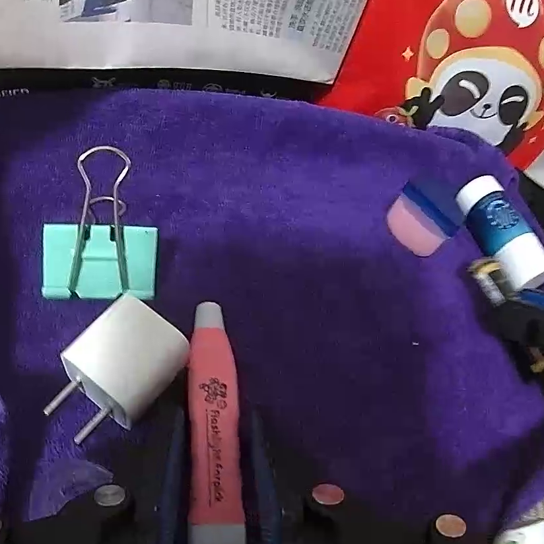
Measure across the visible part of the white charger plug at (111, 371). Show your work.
Real span: about 2.9 cm
Endpoints: (75, 339), (149, 405)
Apparent span = sqrt((149 - 75)^2 + (405 - 339)^2) = 99 px
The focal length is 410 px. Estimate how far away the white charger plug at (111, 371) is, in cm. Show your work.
Depth = focal length * real span / apparent span = 410 * 2.9 / 99 = 12.0 cm
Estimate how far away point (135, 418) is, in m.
0.111
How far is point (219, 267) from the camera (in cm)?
16.4
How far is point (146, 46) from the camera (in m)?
0.145
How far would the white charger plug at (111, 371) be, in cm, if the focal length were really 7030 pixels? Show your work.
Depth = focal length * real span / apparent span = 7030 * 2.9 / 99 = 205.9 cm
